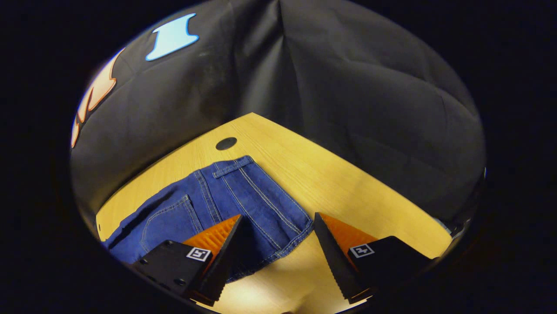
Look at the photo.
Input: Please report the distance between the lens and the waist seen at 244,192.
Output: 0.183 m
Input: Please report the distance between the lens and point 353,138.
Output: 0.547 m
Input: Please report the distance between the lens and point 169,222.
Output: 0.142 m
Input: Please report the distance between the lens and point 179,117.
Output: 0.310 m
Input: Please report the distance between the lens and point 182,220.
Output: 0.148 m
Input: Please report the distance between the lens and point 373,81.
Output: 0.360 m
